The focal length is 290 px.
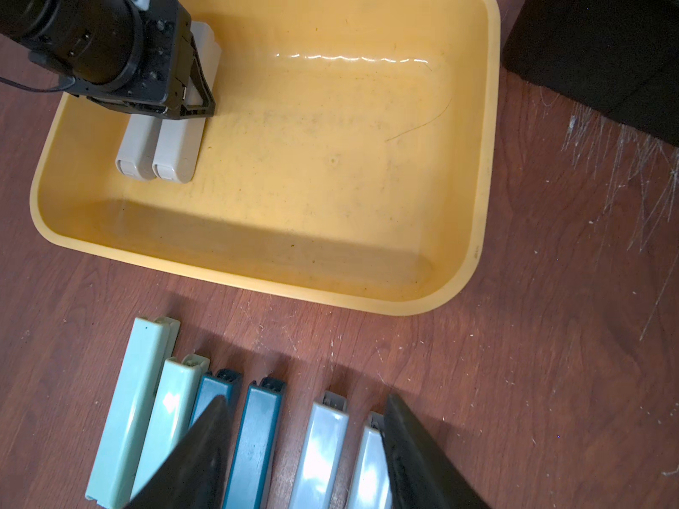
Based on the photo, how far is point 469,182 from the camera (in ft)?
0.659

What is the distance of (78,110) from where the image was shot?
0.777 feet

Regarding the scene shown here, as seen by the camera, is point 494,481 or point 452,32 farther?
point 452,32

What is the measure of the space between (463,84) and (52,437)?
0.467 meters

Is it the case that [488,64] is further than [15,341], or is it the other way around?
[15,341]

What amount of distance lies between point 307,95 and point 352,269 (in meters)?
0.172

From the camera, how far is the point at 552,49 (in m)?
0.237

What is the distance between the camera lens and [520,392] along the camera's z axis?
0.231 meters

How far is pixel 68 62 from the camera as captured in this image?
0.536 ft

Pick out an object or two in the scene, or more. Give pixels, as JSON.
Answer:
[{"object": "storage box", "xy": [268, 278]}]

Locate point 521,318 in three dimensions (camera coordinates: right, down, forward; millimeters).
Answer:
(141, 46, 240)

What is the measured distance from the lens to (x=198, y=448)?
0.207 feet

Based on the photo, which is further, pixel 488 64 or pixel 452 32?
pixel 452 32

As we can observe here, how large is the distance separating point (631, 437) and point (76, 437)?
44.5cm

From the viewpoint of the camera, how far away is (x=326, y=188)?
10.51 inches

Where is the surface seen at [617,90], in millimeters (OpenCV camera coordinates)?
(210, -117, 239)

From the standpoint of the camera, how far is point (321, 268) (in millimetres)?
254

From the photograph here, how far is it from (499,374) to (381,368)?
8.8 cm
